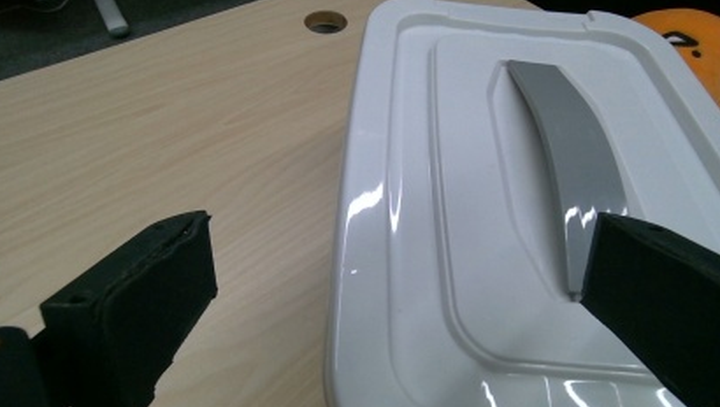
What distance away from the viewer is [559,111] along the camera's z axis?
16.2cm

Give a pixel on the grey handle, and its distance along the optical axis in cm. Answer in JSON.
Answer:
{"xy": [564, 162], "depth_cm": 14.5}

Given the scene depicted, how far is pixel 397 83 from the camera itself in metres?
0.182

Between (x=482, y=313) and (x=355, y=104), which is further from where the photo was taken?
(x=355, y=104)

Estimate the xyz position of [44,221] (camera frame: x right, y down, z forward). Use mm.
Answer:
(-229, 13, 276)

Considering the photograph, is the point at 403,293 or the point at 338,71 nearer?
the point at 403,293

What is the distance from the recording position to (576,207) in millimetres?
136

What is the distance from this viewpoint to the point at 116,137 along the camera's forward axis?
1.070ft

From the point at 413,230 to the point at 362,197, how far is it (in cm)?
2.2

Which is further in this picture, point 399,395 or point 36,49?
point 36,49

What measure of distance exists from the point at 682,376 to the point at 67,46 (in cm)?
181.8

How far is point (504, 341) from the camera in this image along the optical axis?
11.5cm

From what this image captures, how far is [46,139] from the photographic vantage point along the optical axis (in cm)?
32.0

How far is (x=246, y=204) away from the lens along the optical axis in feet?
0.965

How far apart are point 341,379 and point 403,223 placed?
2.22 inches

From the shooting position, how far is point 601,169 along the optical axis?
146mm

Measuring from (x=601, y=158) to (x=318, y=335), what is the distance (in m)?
0.183

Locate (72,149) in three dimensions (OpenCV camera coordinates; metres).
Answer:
(-0.238, -0.044, 0.316)
